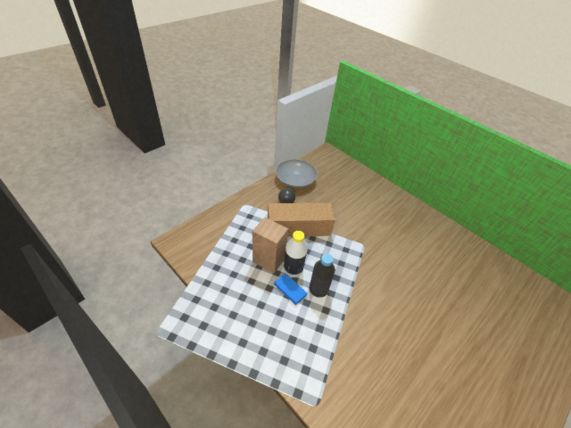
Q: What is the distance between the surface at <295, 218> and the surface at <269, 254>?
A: approx. 162 mm
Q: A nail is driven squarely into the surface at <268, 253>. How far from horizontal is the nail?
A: approx. 0 deg
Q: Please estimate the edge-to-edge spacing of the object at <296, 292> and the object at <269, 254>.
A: approx. 26 mm
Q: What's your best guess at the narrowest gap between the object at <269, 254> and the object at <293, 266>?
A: approx. 9 mm
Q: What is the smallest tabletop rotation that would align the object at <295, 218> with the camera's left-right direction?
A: approx. 5 deg
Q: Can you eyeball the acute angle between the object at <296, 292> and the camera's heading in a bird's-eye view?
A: approx. 49 deg
